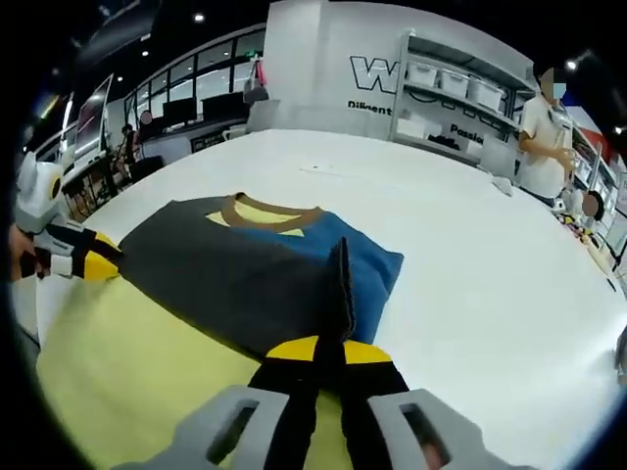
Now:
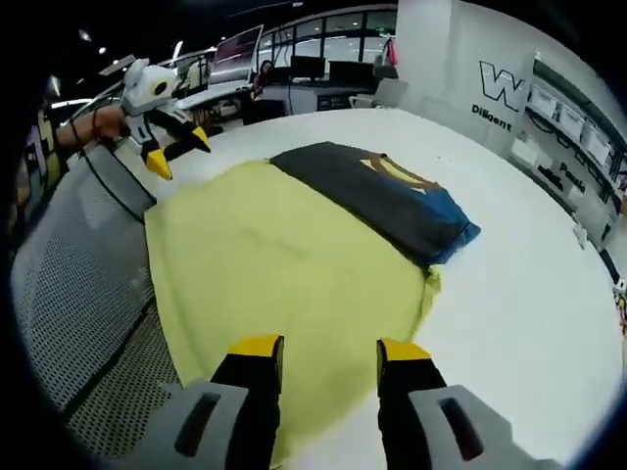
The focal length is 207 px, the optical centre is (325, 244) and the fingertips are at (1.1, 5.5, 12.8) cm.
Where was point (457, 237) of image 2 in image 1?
[373, 293]
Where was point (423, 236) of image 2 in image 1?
[315, 317]
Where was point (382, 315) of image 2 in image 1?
out of view
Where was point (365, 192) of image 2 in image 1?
[215, 273]
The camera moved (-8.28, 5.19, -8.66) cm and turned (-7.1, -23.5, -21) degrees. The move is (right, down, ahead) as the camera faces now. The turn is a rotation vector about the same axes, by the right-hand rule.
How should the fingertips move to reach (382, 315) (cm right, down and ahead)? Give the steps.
In image 1: out of view, so can't triangulate
Depth by eye ~ 16.3 cm
Right of the camera ~ 4.8 cm
Down from the camera ~ 6.0 cm
Offset = (right, down, depth) - fingertips = (4.8, 6.0, 16.3) - (1.1, 5.5, 12.8) = (3.7, 0.5, 3.5) cm
Is that point where the fingertips would close? no
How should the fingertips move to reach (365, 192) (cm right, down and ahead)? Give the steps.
In image 1: (215, 273)
Lens distortion: too large to triangulate
Depth by eye ~ 27.8 cm
Right of the camera ~ 5.6 cm
Down from the camera ~ -7.3 cm
Offset = (right, down, depth) - fingertips = (5.6, -7.3, 27.8) - (1.1, 5.5, 12.8) = (4.5, -12.8, 15.0) cm
Is that point where the fingertips would close? no
